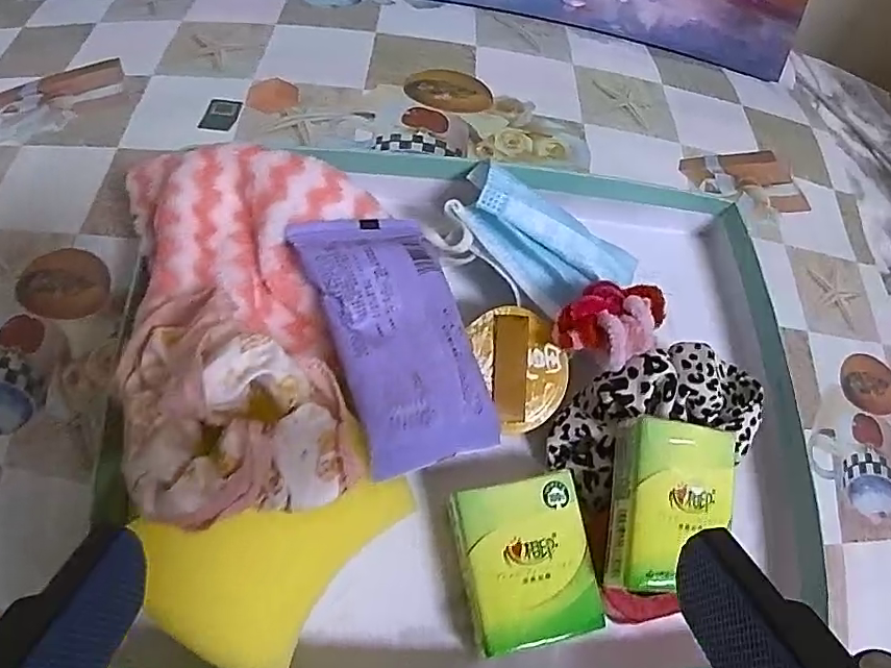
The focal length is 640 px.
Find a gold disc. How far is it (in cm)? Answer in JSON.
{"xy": [515, 368], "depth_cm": 25.5}
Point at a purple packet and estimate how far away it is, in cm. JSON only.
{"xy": [395, 357], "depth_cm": 22.9}
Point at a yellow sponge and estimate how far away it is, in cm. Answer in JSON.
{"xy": [260, 587], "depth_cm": 19.0}
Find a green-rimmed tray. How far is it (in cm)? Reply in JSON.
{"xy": [749, 274], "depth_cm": 29.8}
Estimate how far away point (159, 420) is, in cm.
18.6
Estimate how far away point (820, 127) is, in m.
0.409
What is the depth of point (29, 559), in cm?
21.9
